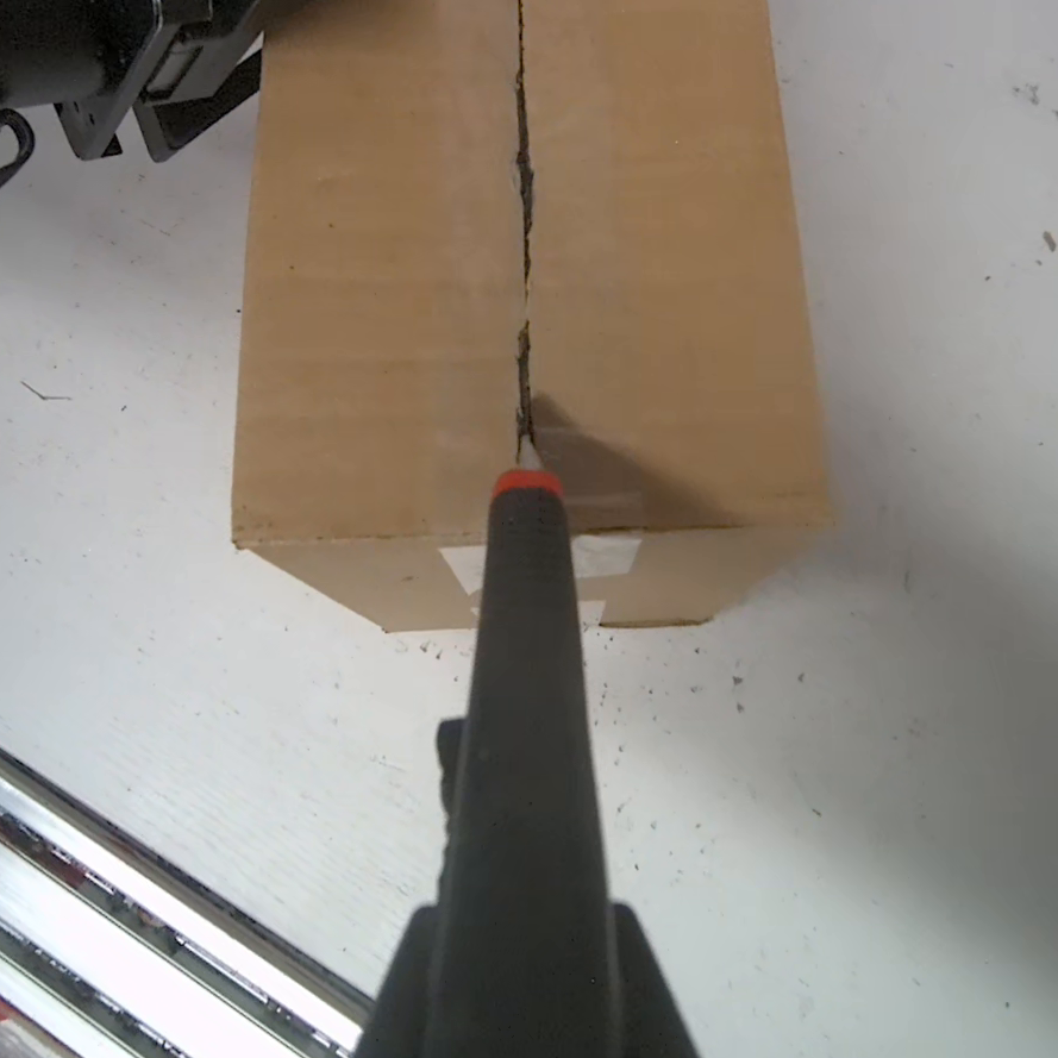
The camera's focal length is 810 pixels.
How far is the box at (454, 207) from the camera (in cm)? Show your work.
Actual span ~ 13.0 cm
Opposite edges: (251, 207), (793, 207)
Apparent span = 793 - 251 = 542 px
Depth = focal length * actual span / apparent span = 810 * 13.0 / 542 = 19.4 cm
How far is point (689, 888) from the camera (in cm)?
30.2
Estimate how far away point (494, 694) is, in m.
0.086
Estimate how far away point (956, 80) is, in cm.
38.9
